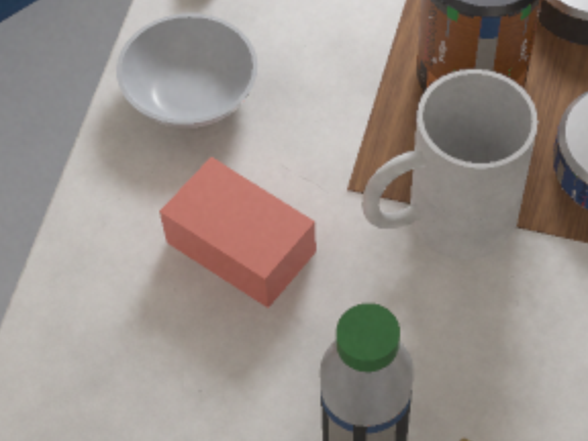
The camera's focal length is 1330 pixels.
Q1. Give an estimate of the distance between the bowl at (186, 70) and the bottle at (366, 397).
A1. Just about 320 millimeters.

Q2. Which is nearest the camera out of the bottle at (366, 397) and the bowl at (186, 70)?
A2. The bottle is in front.

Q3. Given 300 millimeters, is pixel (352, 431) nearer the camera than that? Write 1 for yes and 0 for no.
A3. 0

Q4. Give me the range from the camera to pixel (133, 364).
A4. I'd estimate 786 millimeters.

